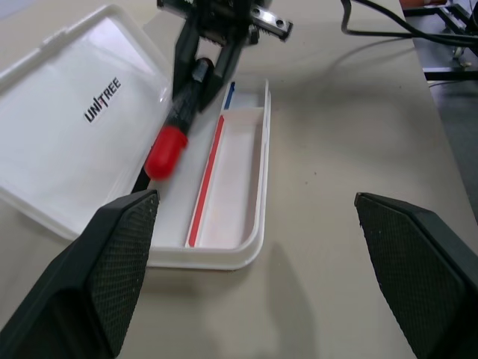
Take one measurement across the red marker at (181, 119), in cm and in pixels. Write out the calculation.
Physical span ≈ 1.8 cm
Endpoints: (168, 113), (191, 124)
Apparent span = √((191 - 168)² + (124 - 113)²) = 25 px
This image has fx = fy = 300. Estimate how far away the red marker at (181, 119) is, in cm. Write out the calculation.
Distance from the camera = focal length · physical span / apparent span = 300 · 1.8 / 25 = 21.6 cm
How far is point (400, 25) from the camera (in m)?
0.345
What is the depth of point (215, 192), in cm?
20.3
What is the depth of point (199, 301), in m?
0.155
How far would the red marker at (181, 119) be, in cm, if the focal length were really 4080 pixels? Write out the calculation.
Distance from the camera = focal length · physical span / apparent span = 4080 · 1.8 / 25 = 293.8 cm
